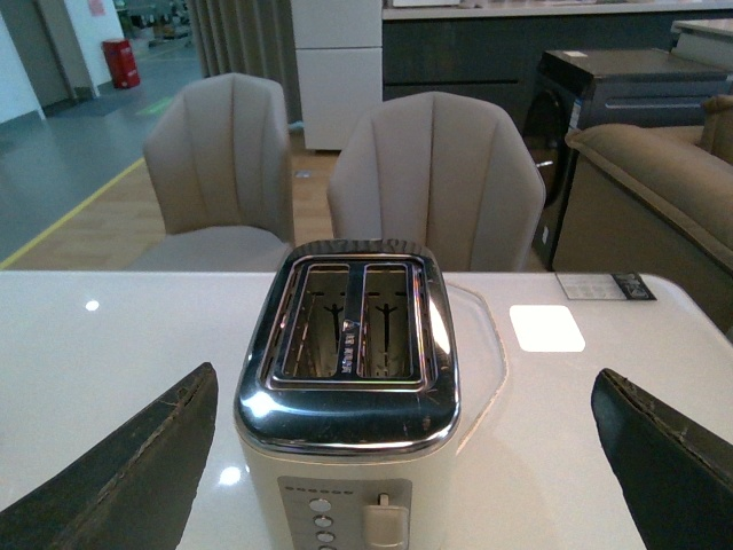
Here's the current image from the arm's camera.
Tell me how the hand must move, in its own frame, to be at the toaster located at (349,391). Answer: Left 1.9 cm; down 14.1 cm; forward 14.5 cm.
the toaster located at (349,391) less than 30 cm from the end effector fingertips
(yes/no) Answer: Yes.
